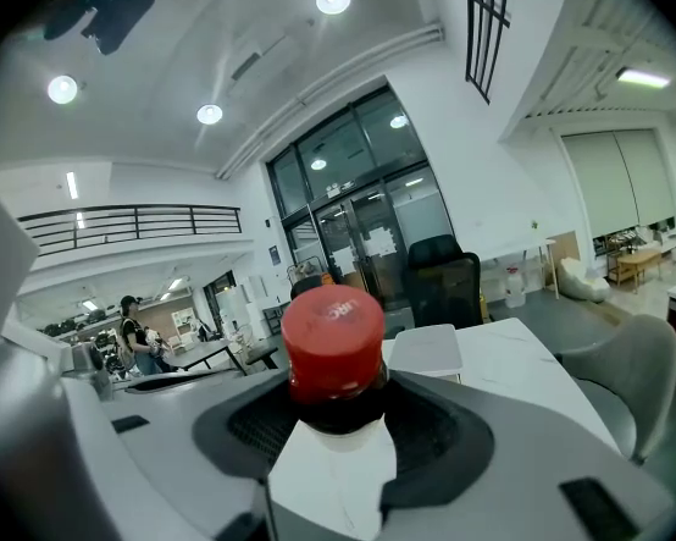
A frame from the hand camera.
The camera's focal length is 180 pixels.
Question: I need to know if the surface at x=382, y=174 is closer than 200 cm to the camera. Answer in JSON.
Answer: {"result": false}

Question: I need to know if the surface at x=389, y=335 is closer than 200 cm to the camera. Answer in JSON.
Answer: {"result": true}

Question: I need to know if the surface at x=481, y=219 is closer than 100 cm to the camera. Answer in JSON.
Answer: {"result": false}

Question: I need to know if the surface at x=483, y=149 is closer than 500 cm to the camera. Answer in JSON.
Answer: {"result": true}

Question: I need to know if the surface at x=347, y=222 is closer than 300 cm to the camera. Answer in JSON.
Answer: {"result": false}

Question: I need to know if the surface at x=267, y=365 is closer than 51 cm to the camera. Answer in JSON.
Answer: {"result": false}

